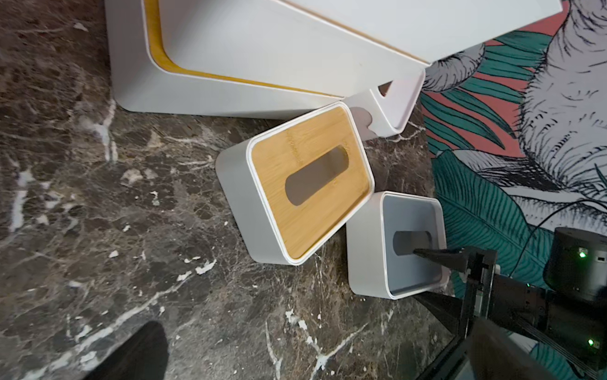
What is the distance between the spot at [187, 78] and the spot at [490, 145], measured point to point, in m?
Approx. 0.663 m
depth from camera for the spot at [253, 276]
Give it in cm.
Approx. 34.0 cm
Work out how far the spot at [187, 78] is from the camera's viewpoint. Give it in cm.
Approx. 21.3 cm
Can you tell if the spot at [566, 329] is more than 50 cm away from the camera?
No
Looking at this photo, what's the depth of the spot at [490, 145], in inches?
Approx. 25.9 in
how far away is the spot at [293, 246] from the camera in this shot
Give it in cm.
Approx. 30.5 cm
